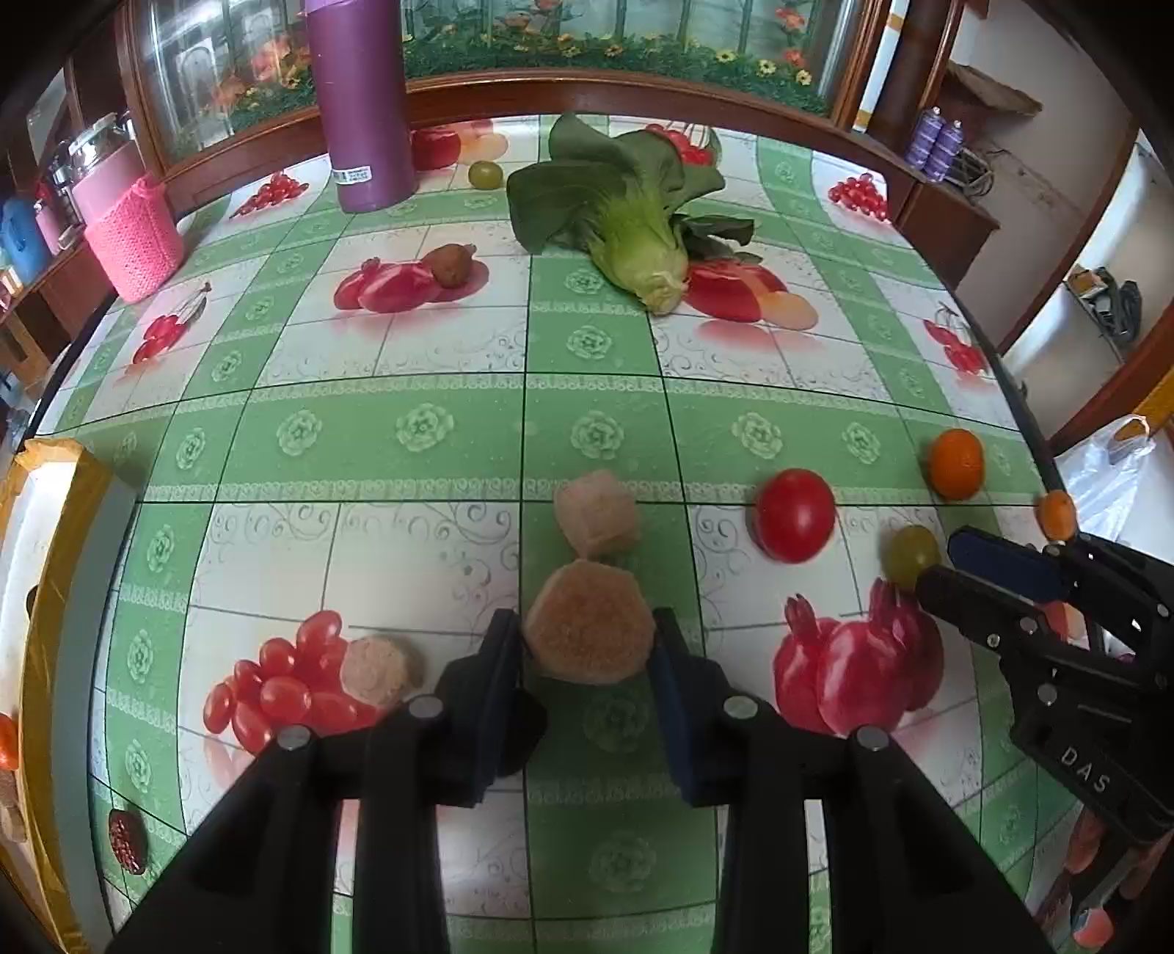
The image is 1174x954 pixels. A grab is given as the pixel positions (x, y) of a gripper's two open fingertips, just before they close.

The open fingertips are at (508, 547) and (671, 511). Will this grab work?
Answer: Yes

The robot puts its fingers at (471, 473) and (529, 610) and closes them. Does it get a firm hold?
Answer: No

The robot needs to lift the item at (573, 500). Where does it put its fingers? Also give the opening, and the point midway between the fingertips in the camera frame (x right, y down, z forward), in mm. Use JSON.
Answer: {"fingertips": [[520, 511], [666, 546]], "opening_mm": 49, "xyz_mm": [4, 8, 146]}

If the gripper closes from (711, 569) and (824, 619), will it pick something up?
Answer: No

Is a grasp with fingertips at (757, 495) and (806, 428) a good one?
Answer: No

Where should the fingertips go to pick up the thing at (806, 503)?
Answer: [[735, 473], [829, 583]]

